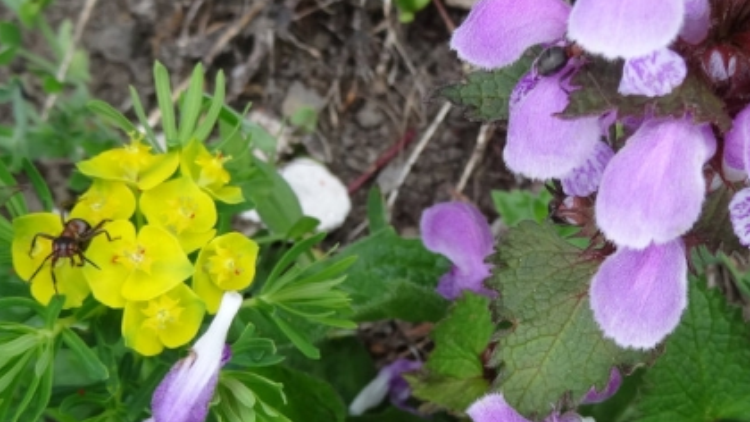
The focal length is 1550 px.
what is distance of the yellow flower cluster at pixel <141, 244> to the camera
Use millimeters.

185 millimeters.

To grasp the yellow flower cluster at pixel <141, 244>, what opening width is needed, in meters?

0.029 meters.

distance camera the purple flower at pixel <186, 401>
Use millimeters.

189 millimeters.

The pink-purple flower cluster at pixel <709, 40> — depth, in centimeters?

18.2 centimeters.

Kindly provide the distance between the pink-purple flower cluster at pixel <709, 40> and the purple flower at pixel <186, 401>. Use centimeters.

7.7 centimeters.

